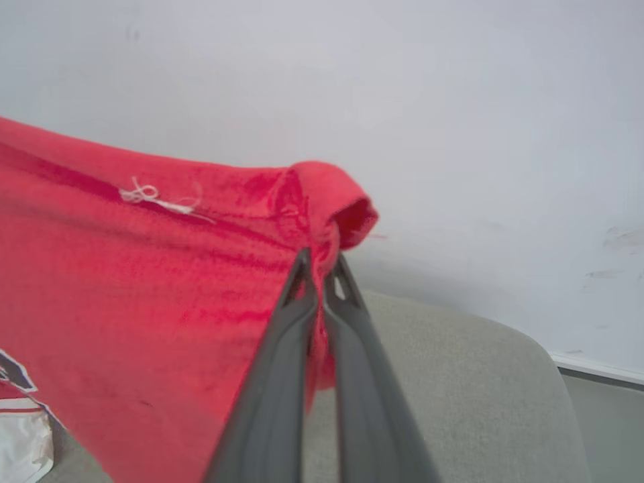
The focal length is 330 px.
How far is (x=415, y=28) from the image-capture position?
343 mm

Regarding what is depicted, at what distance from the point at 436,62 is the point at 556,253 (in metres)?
0.371

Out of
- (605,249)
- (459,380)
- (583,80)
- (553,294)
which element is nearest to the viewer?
(583,80)

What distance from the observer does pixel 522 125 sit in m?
0.394

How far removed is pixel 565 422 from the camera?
0.407m

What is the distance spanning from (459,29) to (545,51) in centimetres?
9.3

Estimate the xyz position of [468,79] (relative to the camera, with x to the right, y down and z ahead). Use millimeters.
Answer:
(166, -183, 369)

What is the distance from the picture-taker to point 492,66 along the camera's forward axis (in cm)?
35.5

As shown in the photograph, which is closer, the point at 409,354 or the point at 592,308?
the point at 409,354

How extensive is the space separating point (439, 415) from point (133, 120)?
1.895 feet

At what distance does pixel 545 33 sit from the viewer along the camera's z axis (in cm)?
32.6

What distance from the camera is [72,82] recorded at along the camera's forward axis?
454 millimetres

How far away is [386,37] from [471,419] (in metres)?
0.444

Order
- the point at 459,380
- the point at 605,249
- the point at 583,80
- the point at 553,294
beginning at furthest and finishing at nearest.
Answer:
the point at 553,294
the point at 605,249
the point at 459,380
the point at 583,80

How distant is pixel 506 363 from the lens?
0.445 meters

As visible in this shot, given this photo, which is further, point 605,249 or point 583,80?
point 605,249

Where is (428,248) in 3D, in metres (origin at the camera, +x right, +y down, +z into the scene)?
(0.183, 0.012, 0.570)

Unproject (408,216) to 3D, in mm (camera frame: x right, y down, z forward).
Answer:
(137, -40, 526)

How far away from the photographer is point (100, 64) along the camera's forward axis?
427mm

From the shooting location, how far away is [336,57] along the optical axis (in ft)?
1.232

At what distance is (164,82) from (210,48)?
9.0 centimetres

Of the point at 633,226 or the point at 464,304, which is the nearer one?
the point at 633,226

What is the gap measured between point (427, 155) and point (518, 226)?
19.0cm
